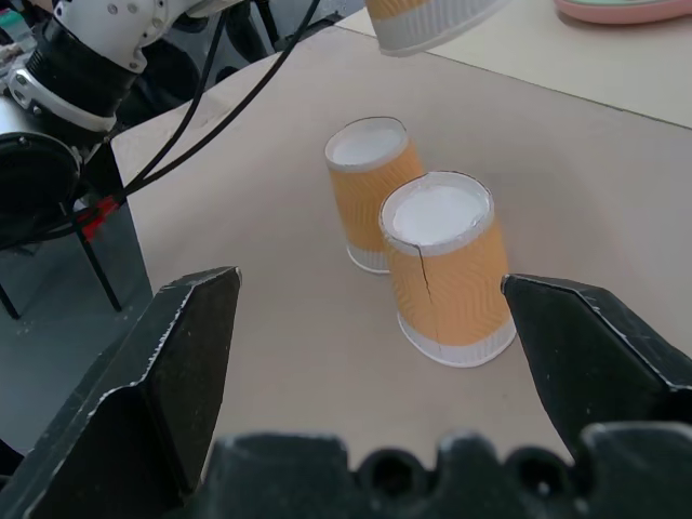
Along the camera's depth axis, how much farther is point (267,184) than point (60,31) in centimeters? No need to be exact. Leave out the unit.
16
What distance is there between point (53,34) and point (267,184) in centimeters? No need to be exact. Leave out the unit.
20
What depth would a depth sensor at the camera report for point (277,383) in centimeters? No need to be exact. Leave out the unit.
26
